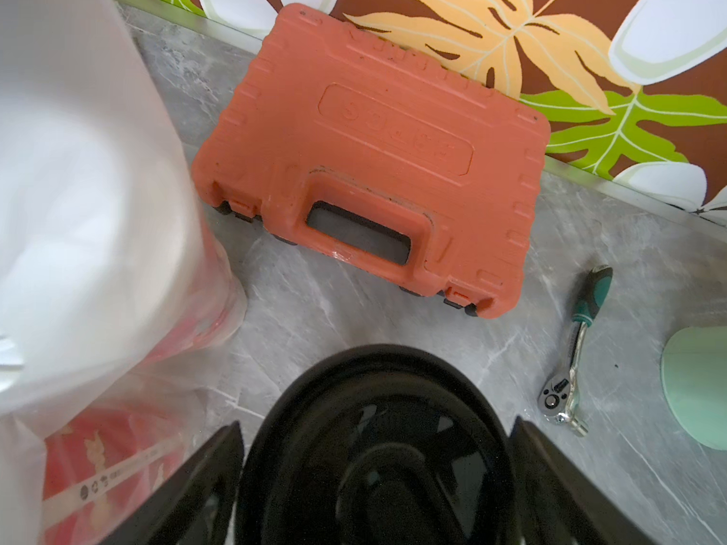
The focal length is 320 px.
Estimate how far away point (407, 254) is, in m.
0.275
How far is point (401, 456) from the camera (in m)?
0.089
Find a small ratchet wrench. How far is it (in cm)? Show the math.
Pixel: (558, 399)
Endpoints: (561, 424), (583, 282)
Size in the image = √((583 - 561)² + (424 - 282)²) = 144 px
Real size ≈ 12.6 cm
Depth = focal length · real size / size in the image = 320 · 12.6 / 144 = 28.0 cm
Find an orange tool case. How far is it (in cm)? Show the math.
Pixel: (350, 125)
Endpoints: (232, 97), (532, 220)
Size in the image = √((532 - 232)² + (220 - 97)²) = 324 px
Real size ≈ 25.9 cm
Depth = focal length · real size / size in the image = 320 · 25.9 / 324 = 25.6 cm
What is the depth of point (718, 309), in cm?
34.5
